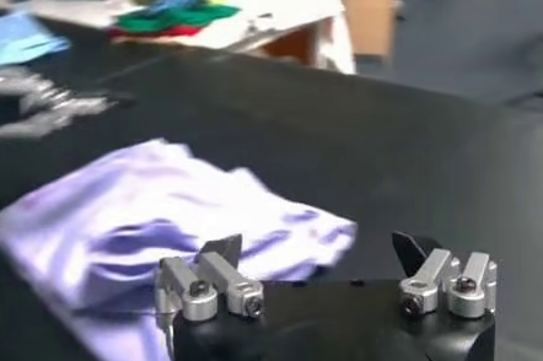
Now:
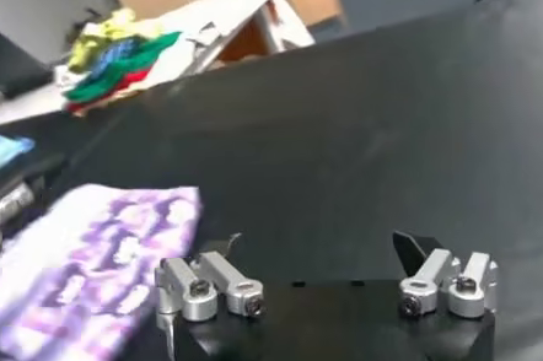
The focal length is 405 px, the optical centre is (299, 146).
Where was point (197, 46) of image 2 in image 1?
[249, 28]
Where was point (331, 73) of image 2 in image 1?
[364, 108]
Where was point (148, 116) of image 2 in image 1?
[182, 71]
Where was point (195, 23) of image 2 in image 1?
[256, 8]
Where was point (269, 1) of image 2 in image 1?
[330, 18]
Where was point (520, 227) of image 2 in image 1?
hidden
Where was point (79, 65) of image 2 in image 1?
out of view
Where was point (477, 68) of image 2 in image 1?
[494, 163]
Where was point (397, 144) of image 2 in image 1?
[398, 197]
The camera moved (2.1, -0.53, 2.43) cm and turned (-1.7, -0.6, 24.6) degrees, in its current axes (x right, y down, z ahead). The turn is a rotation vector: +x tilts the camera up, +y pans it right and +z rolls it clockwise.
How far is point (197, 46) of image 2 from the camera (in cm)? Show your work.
Same point in image 1: (249, 28)
Lens distortion: small
With the camera's turn undone = (249, 28) rotated by (1.7, 0.6, -24.6) degrees = (205, 46)
Disparity in x = 205 - 197 = 8 px, too small to triangulate
Depth by eye ≈ 97.7 cm
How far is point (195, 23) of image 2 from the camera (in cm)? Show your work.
Same point in image 1: (256, 8)
Lens distortion: small
With the camera's turn undone = (256, 8) rotated by (1.7, 0.6, -24.6) degrees = (203, 25)
Disparity in x = 203 - 195 = 8 px, too small to triangulate
Depth by eye ≈ 113.2 cm
